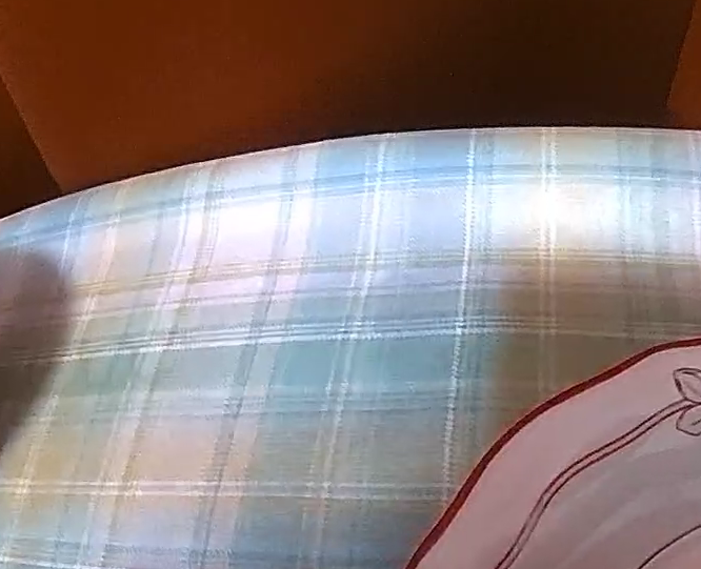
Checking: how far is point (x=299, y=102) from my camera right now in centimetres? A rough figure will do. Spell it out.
Twenty-five centimetres
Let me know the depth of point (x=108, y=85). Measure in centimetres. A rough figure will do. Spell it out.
Twenty-five centimetres
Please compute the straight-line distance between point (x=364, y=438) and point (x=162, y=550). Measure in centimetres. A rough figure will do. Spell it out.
Six centimetres
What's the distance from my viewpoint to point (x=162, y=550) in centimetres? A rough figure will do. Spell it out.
Fifteen centimetres
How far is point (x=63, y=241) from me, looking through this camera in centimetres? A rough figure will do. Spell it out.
Twenty-six centimetres
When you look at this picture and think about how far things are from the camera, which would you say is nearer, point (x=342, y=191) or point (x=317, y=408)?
Point (x=317, y=408)
